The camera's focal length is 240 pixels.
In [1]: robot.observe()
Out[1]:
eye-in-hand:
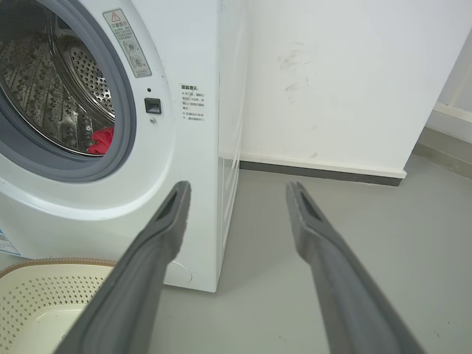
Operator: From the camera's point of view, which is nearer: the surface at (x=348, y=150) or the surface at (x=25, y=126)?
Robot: The surface at (x=25, y=126) is closest.
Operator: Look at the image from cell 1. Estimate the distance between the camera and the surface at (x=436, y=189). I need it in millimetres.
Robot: The depth is 1030 mm.
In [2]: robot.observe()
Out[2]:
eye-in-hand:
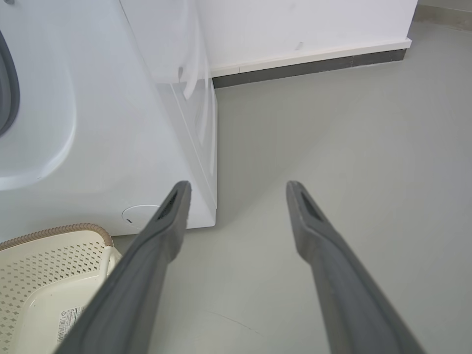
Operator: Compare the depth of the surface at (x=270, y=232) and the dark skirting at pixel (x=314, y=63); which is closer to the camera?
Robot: The nearer one is the surface at (x=270, y=232).
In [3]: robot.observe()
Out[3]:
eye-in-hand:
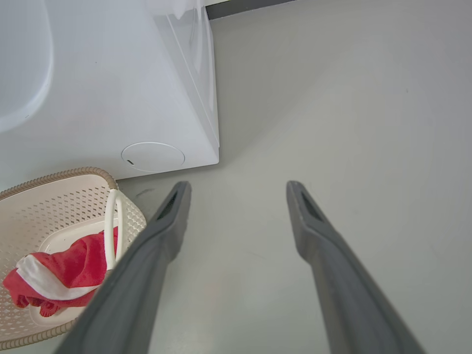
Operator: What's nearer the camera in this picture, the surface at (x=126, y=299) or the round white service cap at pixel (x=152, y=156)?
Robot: The surface at (x=126, y=299) is in front.
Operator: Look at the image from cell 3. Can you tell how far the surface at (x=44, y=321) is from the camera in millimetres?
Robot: I'd say 434 mm.
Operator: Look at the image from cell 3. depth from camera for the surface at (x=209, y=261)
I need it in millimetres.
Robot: About 453 mm.
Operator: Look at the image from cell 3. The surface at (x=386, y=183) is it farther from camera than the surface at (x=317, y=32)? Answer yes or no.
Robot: no
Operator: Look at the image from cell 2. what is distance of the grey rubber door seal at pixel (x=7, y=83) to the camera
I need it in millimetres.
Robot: Roughly 262 mm from the viewpoint.
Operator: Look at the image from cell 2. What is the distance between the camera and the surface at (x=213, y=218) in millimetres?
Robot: It's roughly 505 mm from the lens.
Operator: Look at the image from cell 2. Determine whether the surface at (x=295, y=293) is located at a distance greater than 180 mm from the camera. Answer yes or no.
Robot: yes
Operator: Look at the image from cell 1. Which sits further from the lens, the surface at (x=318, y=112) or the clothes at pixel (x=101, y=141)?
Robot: The surface at (x=318, y=112) is deeper.
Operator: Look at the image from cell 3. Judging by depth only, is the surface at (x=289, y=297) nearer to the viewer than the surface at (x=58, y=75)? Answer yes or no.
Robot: no
